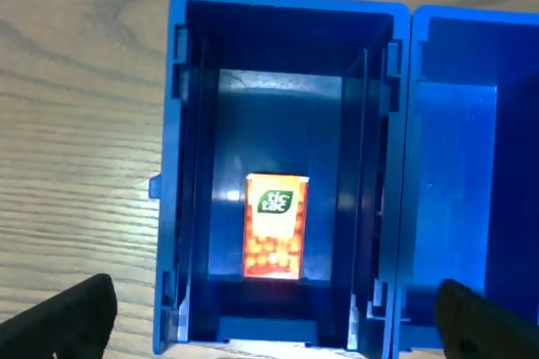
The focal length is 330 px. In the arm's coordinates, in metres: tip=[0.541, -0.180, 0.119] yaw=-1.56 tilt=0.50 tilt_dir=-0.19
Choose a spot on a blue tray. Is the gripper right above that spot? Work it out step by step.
Blue tray: pixel (182, 195)
Going straight down, the gripper lands at: (261, 247)
Offset right in the picture ≈ -0.035 m
Offset up in the picture ≈ 0.028 m
Picture right, in the arm's axes = (cos(yaw), sin(yaw)) = (cos(-1.56), sin(-1.56)) = (0.011, -1.000)
Picture up, in the arm's axes = (-sin(yaw), cos(yaw)) = (1.000, 0.011)
Move = offset right · picture right + offset up · picture up = -0.035 · (0.011, -1.000) + 0.028 · (1.000, 0.011) = (0.028, 0.035) m
Goal = tip + move = (0.541, -0.180) + (0.028, 0.035) = (0.569, -0.145) m
Distance to move = √(0.028² + 0.035²) = 0.045 m
Lined up (within 0.02 m)? 0.045 ≥ 0.02, so no
